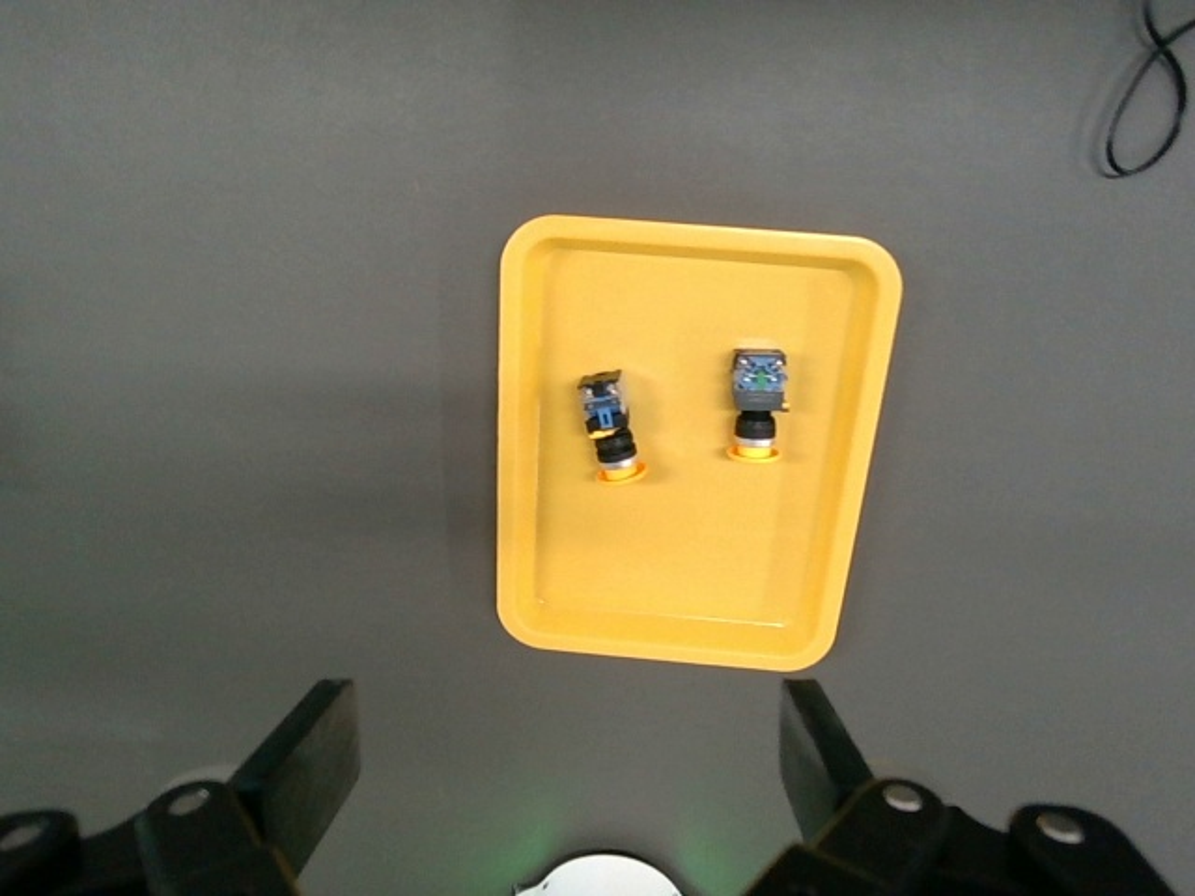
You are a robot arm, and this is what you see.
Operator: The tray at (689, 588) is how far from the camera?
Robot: 58.6 centimeters
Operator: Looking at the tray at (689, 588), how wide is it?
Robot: 26.7 centimeters
